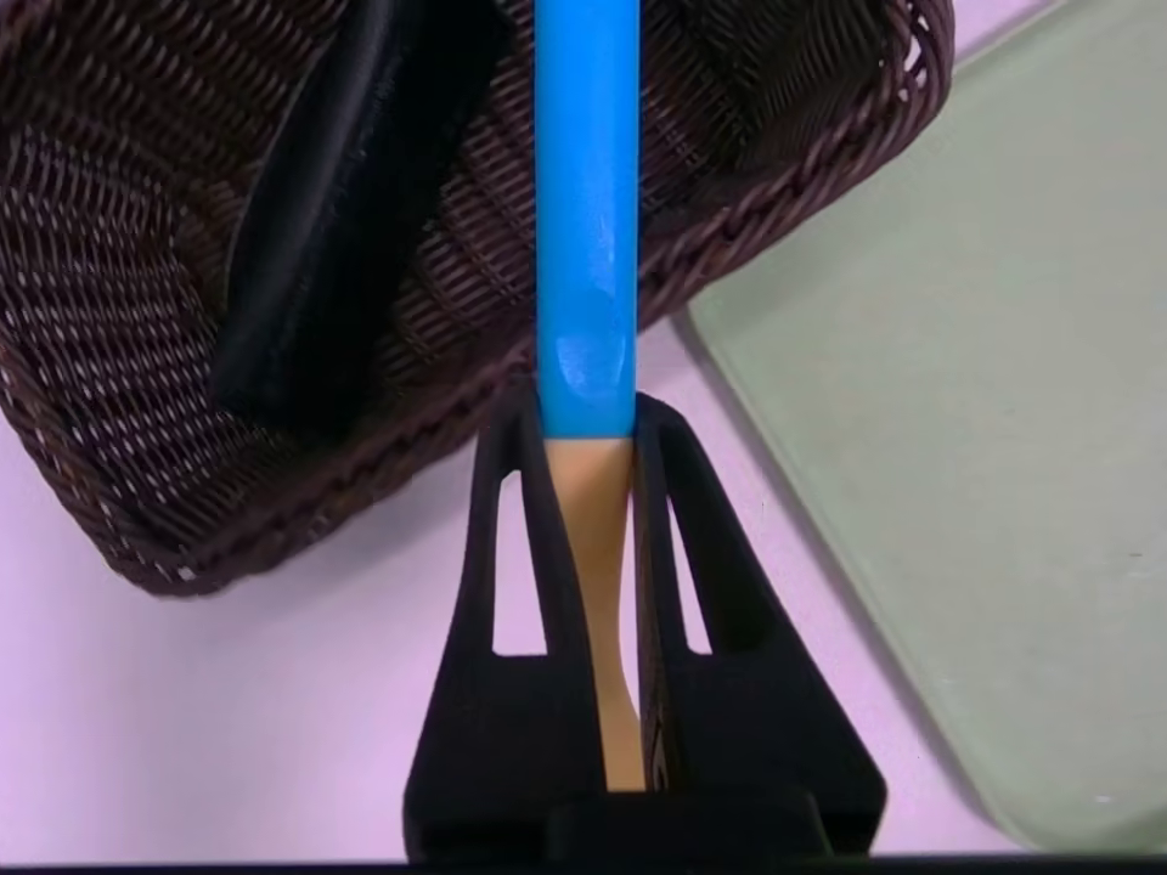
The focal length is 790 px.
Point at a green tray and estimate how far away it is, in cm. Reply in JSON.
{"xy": [1007, 344], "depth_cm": 28.2}
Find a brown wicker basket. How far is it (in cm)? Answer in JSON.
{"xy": [83, 135], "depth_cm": 29.0}
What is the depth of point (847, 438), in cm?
29.6
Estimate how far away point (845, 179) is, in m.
0.204
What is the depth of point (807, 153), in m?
0.205
